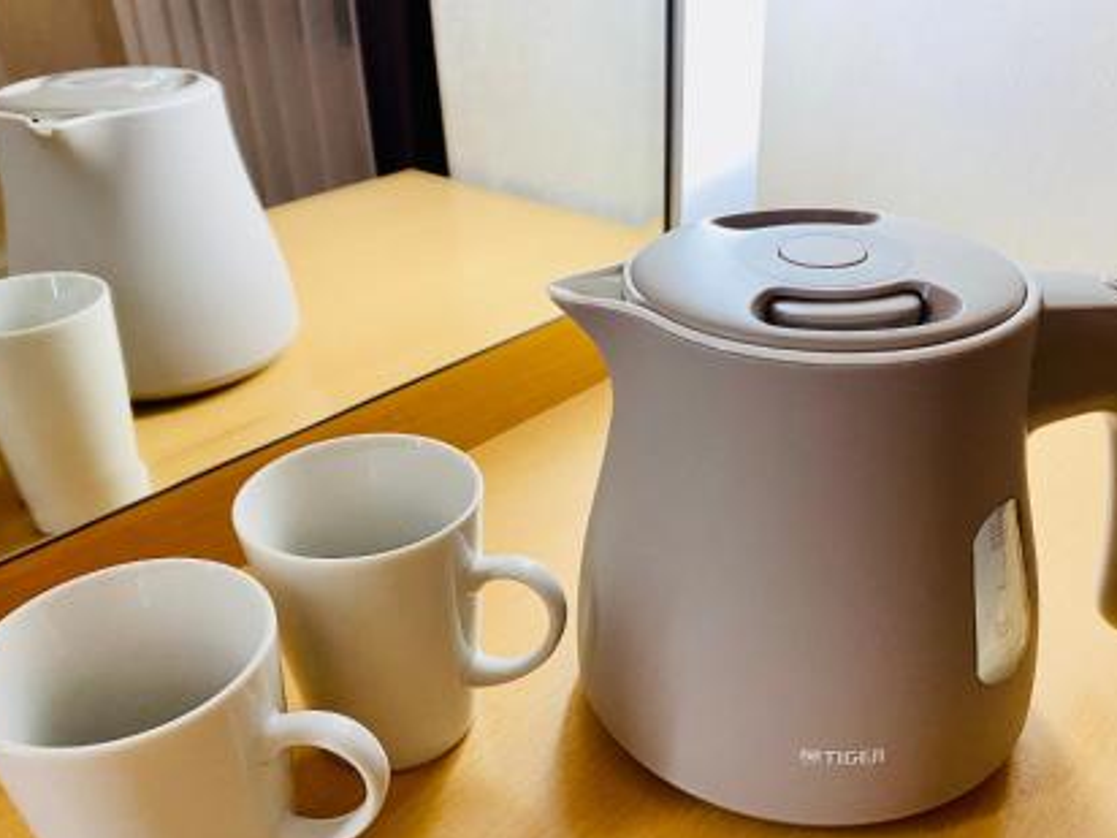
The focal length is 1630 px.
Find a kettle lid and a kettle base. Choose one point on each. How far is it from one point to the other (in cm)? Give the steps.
Kettle lid: at (825, 280), depth ≈ 46.5 cm
Kettle base: at (803, 809), depth ≈ 49.8 cm
Difference across the image ≈ 15.7 cm
Depth difference = 49.8 − 46.5 = 3.3 cm
Straight-line distance = √(difference across the image² + depth difference²) = √(15.7² + 3.3²) = 16.0 cm
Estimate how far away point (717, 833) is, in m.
0.52
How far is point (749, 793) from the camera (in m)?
0.50
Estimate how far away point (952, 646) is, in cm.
47.4
